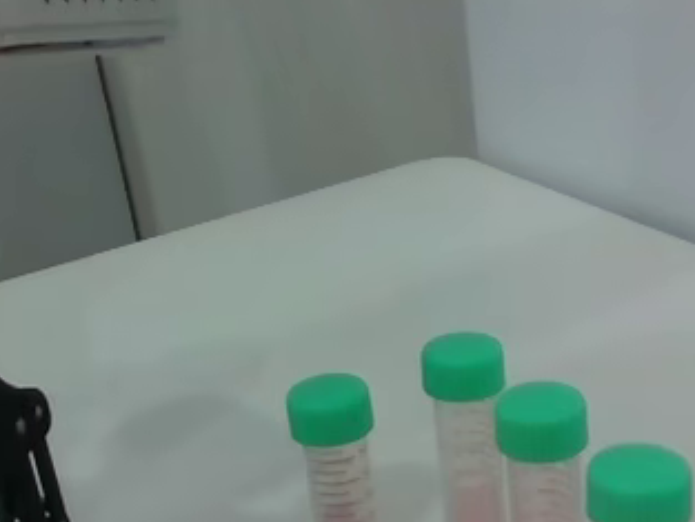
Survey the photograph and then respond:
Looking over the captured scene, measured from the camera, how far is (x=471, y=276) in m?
0.711

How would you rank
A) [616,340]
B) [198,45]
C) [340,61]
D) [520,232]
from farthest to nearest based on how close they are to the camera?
[198,45]
[340,61]
[520,232]
[616,340]

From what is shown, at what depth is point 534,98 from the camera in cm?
81.9

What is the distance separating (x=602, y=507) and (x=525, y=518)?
0.159ft

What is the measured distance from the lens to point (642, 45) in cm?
71.7

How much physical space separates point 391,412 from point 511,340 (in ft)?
0.272

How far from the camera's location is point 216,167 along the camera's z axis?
6.085 feet

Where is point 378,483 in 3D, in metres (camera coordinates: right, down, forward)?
(0.012, 0.088, 0.527)

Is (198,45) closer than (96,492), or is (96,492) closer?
(96,492)

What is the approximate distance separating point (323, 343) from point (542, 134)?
0.240 metres

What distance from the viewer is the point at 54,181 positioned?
216.7cm

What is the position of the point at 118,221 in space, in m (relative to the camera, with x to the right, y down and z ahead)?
(-0.381, -0.067, 2.228)

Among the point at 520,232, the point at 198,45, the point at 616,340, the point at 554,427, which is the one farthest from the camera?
the point at 198,45

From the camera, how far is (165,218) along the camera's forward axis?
6.952ft

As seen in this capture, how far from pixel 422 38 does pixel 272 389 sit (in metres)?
0.733

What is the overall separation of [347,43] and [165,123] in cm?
61.7

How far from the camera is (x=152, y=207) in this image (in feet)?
7.087

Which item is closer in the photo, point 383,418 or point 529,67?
point 383,418

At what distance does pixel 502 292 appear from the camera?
0.688 m

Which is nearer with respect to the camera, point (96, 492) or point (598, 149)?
point (96, 492)

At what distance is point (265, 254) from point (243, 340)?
118mm

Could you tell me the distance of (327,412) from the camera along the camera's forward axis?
0.331 metres

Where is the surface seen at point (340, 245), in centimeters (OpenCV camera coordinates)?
(-0.4, -0.9, 77.8)
